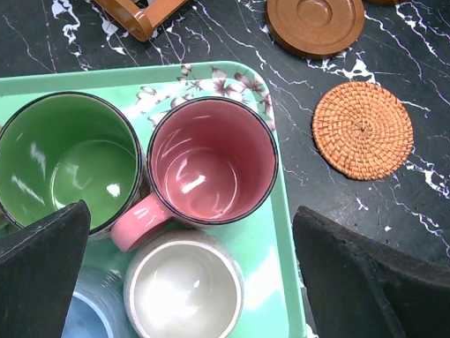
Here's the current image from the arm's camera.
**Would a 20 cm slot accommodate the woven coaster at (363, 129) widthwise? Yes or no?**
Yes.

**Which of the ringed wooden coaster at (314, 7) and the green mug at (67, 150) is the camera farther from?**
The ringed wooden coaster.

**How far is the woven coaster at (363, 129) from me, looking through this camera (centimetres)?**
36.0 cm.

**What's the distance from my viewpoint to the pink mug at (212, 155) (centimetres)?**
33.7 cm.

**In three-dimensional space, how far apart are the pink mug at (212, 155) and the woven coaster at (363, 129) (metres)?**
0.163 m.

